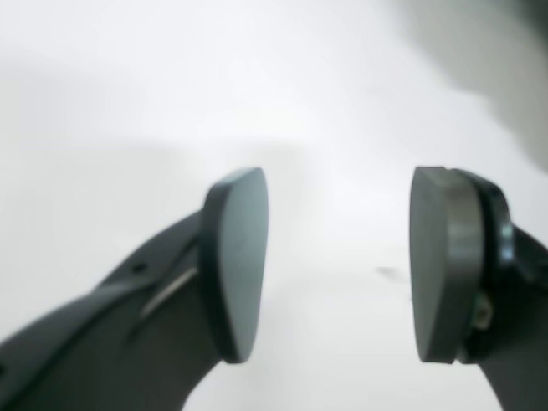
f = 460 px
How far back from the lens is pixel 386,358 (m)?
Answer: About 0.20 metres.
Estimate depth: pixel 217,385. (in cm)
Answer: About 24 centimetres from the camera.
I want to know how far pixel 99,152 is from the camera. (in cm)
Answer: It's roughly 23 centimetres from the lens.
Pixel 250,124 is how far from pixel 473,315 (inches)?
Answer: They're about 5 inches apart.
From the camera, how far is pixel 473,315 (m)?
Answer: Approximately 0.08 metres.
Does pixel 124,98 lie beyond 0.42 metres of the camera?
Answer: Nope.
